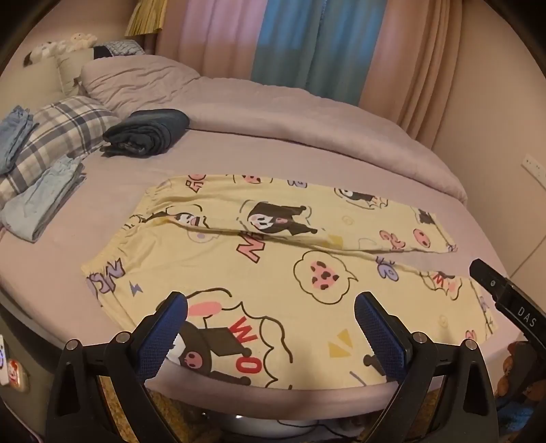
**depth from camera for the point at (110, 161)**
41.7 centimeters.

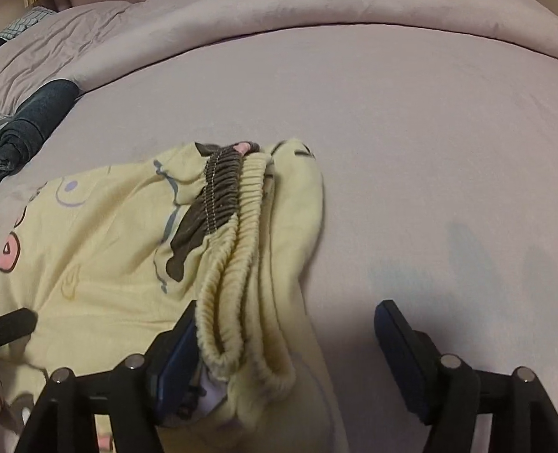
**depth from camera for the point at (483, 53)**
24.6 centimeters.

